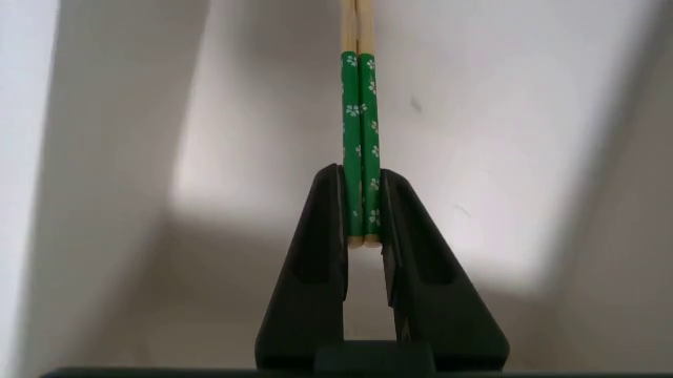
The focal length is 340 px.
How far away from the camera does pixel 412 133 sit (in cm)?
26.7

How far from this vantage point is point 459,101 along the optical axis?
0.265 metres

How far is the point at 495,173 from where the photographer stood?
278 millimetres

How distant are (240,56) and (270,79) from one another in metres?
0.026

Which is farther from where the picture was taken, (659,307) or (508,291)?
(508,291)

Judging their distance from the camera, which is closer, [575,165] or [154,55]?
[154,55]

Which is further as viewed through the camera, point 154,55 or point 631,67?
point 631,67

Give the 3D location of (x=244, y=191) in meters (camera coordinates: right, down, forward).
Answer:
(-0.069, 0.003, 0.265)

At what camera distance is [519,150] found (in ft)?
0.905

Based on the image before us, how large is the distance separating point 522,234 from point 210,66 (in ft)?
0.912

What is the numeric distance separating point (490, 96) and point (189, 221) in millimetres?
251

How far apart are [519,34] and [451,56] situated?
55 millimetres

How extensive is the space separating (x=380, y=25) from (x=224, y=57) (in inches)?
4.44

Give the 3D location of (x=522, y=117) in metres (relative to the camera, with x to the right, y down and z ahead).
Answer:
(0.149, -0.056, 0.271)

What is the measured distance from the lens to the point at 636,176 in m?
0.246

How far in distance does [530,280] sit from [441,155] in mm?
139

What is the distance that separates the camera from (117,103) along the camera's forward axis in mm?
152

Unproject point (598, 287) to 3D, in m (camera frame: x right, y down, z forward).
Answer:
(0.199, 0.075, 0.256)

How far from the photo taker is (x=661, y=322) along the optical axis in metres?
0.212

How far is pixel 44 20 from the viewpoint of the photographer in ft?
0.339

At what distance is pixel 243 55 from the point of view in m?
0.242
